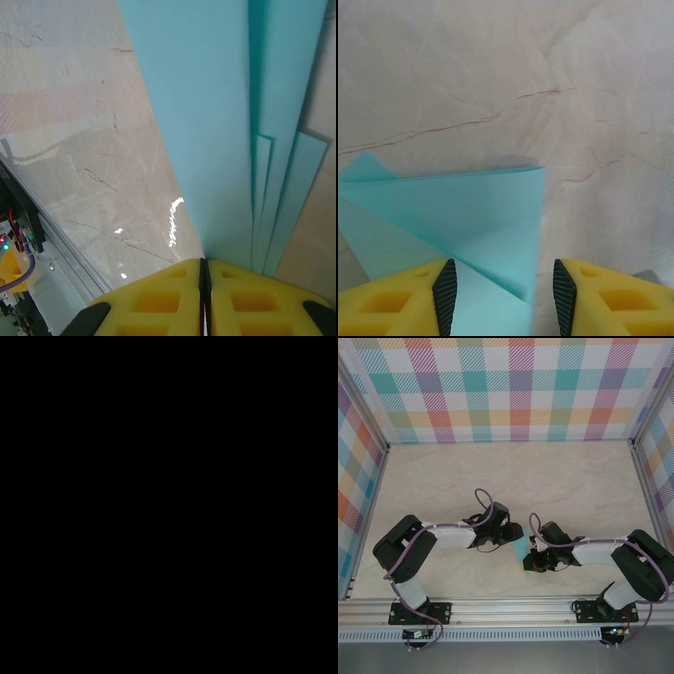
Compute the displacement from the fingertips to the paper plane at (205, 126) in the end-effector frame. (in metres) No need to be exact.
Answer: Estimate: 0.00 m left, 0.05 m up and 0.00 m forward.
